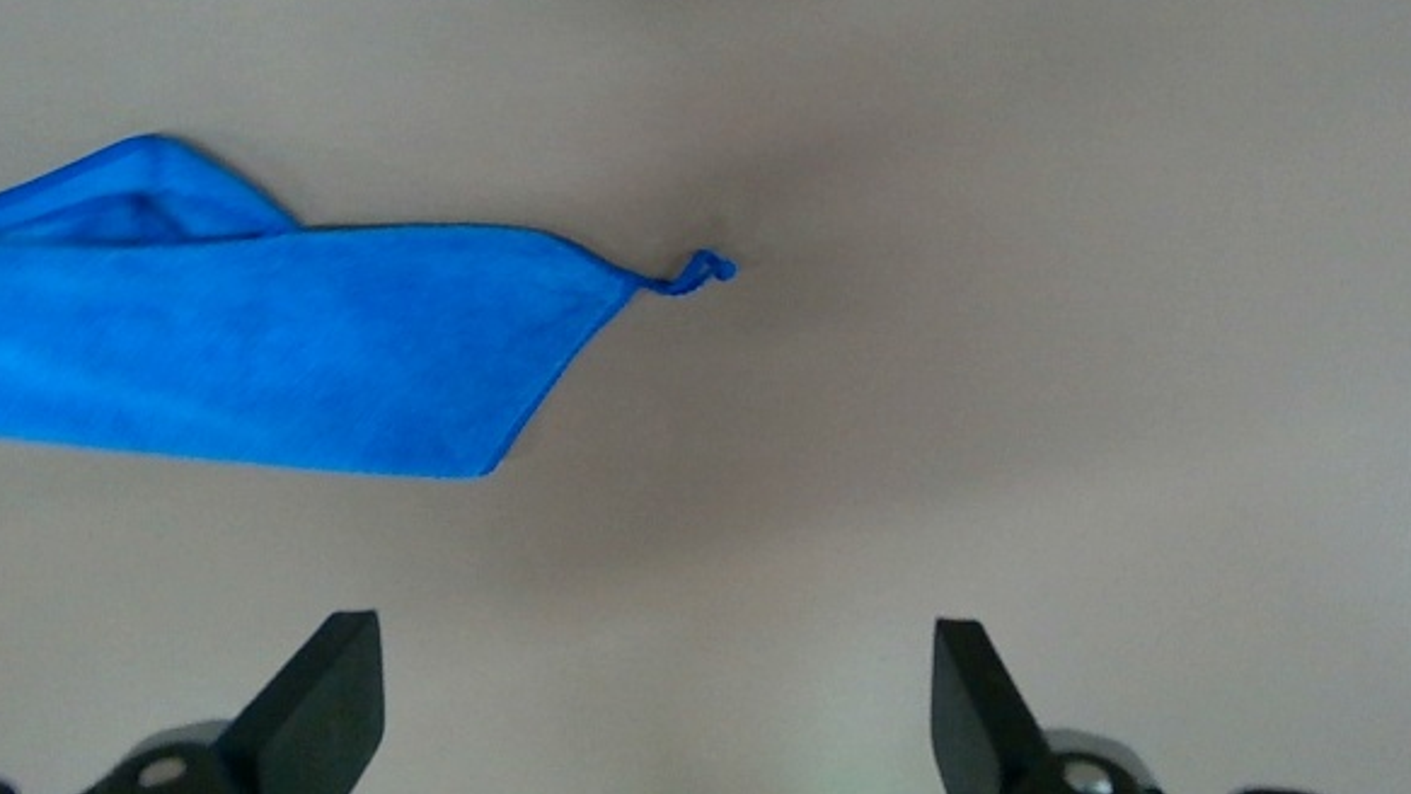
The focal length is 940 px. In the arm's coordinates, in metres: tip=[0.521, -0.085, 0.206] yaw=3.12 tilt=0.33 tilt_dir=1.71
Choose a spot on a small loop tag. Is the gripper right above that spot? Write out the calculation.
Small loop tag: pixel (700, 272)
Going straight down, the gripper lands at: (660, 217)
Error right in the picture ~ 0.014 m
Error up in the picture ~ -0.023 m
Picture right, in the arm's axes = (cos(yaw), sin(yaw)) = (cos(3.12), sin(3.12)) = (-1.000, 0.022)
Picture up, in the arm's axes = (-sin(yaw), cos(yaw)) = (-0.022, -1.000)
Move = error right * picture right + error up * picture up = 0.014 * (-1.000, 0.022) + (-0.023) * (-0.022, -1.000) = (-0.013, 0.023) m
Target = tip + move = (0.521, -0.085) + (-0.013, 0.023) = (0.508, -0.062) m
Length of the move = sqrt((-0.013)**2 + 0.023**2) = 0.026 m
Lined up (within 0.02 m)? 0.026 >= 0.02, so no
